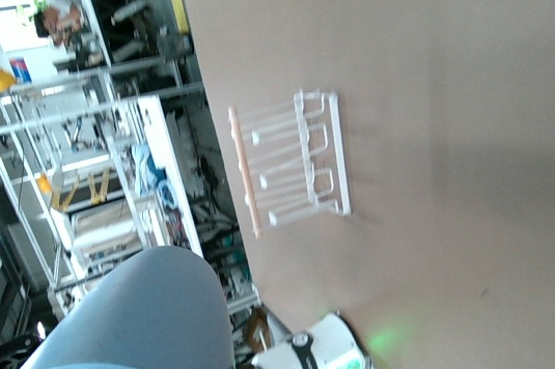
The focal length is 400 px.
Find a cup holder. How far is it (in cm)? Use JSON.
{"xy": [292, 164], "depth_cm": 96.3}
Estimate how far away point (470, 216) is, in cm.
53.5
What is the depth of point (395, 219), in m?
0.685
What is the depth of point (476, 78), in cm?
45.9
